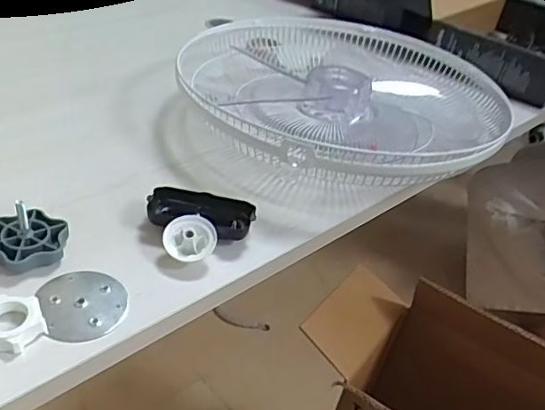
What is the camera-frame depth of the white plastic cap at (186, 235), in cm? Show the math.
Opposite edges: (162, 238), (217, 238)
Real span parallel to the image plane ≈ 5.5 cm
Apparent span = 217 − 162 = 55 px
Focal length ≈ 540 px
Distance = focal length × real span / apparent span = 540 × 5.5 / 55 = 54.0 cm
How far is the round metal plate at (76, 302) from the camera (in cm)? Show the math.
Opposite edges: (35, 296), (128, 296)
Real span parallel to the image plane ≈ 8.2 cm
Apparent span = 128 − 35 = 93 px
Distance = focal length × real span / apparent span = 540 × 8.2 / 93 = 47.6 cm
